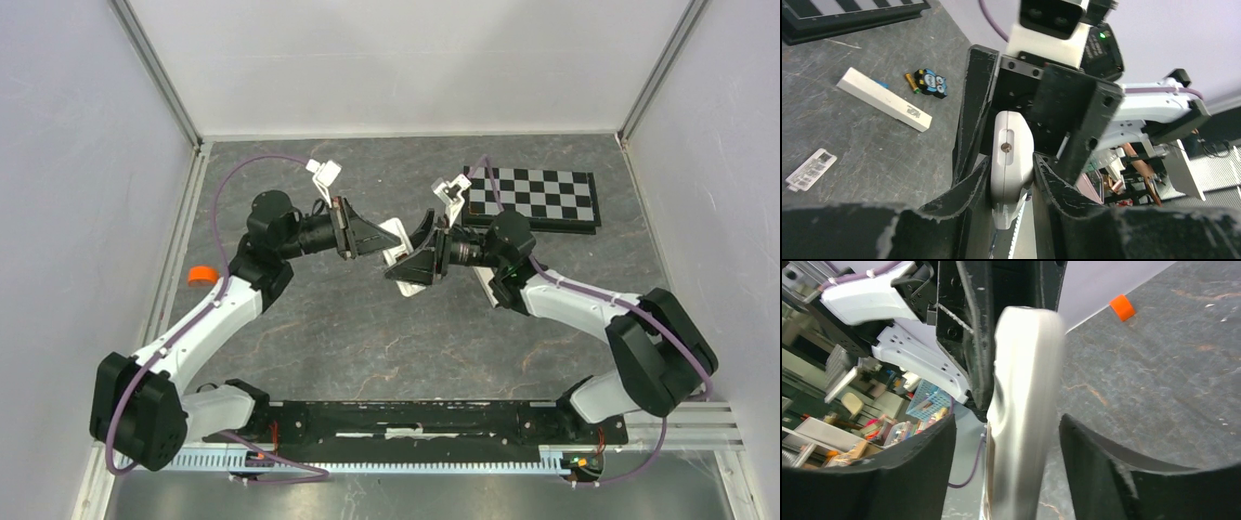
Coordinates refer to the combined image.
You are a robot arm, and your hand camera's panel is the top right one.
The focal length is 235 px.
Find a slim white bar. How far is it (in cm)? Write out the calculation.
Position in the image: (884, 99)
Opposite edges: (880, 110), (890, 91)
Apparent size = √((890 - 880)² + (110 - 91)²) = 21 px
Real size ≈ 3.6 cm
Distance from the camera = focal length · real size / apparent size = 235 · 3.6 / 21 = 40.3 cm
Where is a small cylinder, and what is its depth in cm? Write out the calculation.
Position in the image: (910, 81)
Opposite edges: (906, 73), (918, 93)
Apparent size = √((918 - 906)² + (93 - 73)²) = 23 px
Real size ≈ 4.4 cm
Distance from the camera = focal length · real size / apparent size = 235 · 4.4 / 23 = 45.0 cm
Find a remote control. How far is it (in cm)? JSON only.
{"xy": [1011, 156], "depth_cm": 11.1}
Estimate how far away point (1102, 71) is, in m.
0.245
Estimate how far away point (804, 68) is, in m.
0.325
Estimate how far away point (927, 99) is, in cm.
48.8
